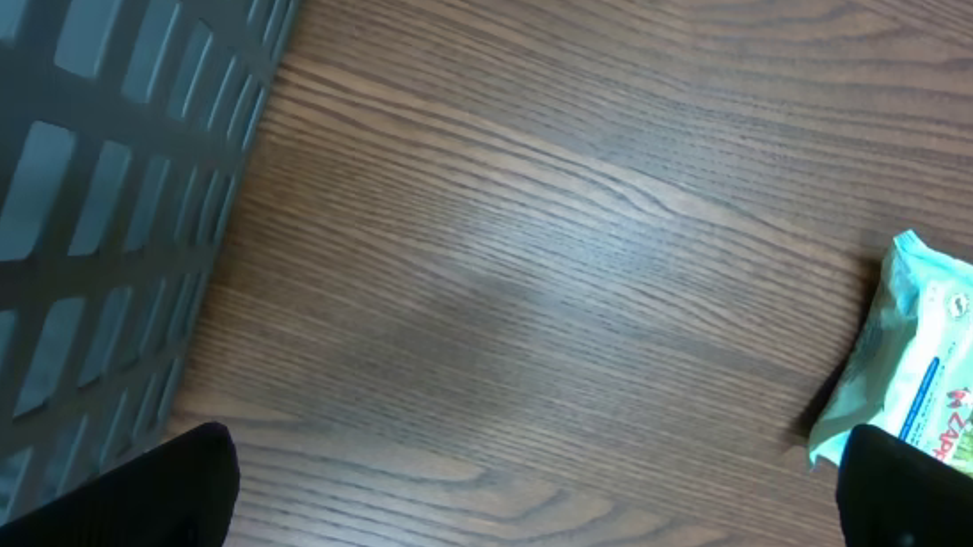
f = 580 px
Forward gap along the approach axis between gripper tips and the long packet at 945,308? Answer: about 164 mm
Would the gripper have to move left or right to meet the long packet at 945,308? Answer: right
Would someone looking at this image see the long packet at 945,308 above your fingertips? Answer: yes
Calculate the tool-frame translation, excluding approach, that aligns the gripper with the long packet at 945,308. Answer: 200 mm right and 71 mm down
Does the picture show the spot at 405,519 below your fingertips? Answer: yes
